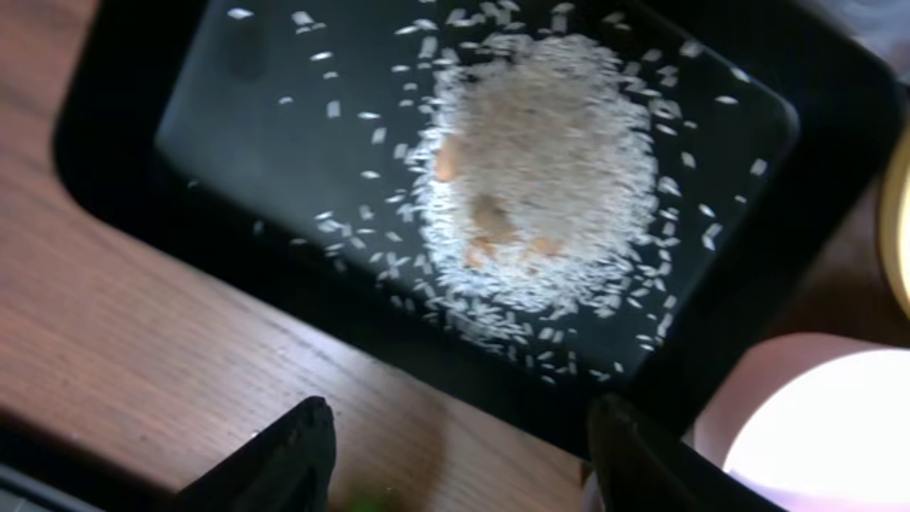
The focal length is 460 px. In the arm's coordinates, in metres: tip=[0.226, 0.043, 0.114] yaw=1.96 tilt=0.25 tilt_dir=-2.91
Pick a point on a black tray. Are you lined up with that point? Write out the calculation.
Black tray: pixel (124, 182)
Going straight down, the gripper lands at: (445, 274)
Error right in the picture ≈ -0.132 m
Error up in the picture ≈ 0.041 m
Picture right, in the arm's axes = (cos(yaw), sin(yaw)) = (cos(1.96), sin(1.96)) = (-0.379, 0.925)
Picture up, in the arm's axes = (-sin(yaw), cos(yaw)) = (-0.925, -0.379)
Move = error right · picture right + error up · picture up = -0.132 · (-0.379, 0.925) + 0.041 · (-0.925, -0.379) = (0.012, -0.138) m
Target = tip + move = (0.226, 0.043) + (0.012, -0.138) = (0.238, -0.095) m
Distance to move = √(0.012² + (-0.138)²) = 0.139 m
Lined up (within 0.02 m)? 0.139 ≥ 0.02, so no
